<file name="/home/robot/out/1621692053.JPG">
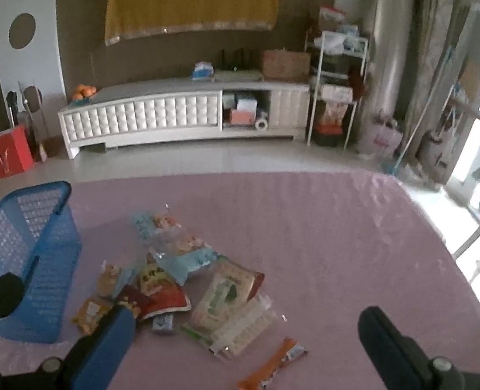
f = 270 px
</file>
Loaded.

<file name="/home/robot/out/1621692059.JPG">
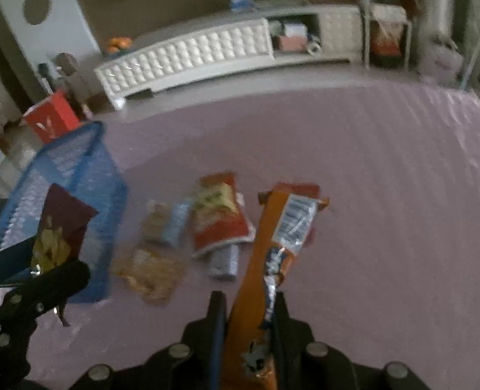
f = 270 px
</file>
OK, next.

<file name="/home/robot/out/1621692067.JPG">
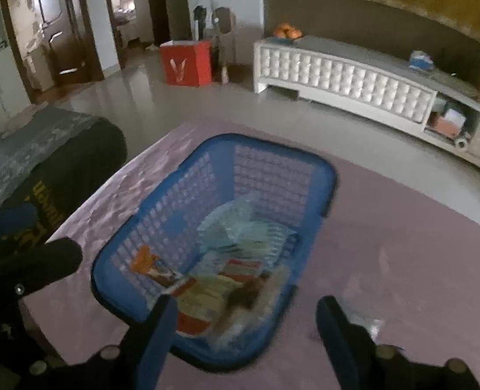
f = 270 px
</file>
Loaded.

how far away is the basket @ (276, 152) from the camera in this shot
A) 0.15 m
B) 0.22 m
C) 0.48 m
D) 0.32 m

D)

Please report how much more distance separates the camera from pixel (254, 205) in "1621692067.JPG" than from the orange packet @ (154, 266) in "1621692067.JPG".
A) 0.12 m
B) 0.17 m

A)

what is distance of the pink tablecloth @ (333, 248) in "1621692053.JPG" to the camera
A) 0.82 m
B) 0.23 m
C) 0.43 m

C)

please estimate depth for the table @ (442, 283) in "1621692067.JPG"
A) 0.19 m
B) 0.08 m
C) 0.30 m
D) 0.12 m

C)

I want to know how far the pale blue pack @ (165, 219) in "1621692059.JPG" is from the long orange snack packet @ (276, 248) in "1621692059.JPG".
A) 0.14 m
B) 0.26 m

B)

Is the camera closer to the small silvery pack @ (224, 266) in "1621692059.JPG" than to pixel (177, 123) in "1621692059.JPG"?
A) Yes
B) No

A)

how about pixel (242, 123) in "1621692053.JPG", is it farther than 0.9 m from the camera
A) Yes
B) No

A)

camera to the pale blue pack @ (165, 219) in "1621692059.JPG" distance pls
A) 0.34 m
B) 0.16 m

A)

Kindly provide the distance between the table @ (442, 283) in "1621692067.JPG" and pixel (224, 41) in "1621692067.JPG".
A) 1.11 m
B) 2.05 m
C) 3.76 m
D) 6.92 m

B)

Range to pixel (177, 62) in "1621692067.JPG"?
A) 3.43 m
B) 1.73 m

B)

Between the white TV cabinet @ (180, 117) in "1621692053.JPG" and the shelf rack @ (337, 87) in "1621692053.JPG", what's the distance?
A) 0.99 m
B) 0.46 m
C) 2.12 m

A)

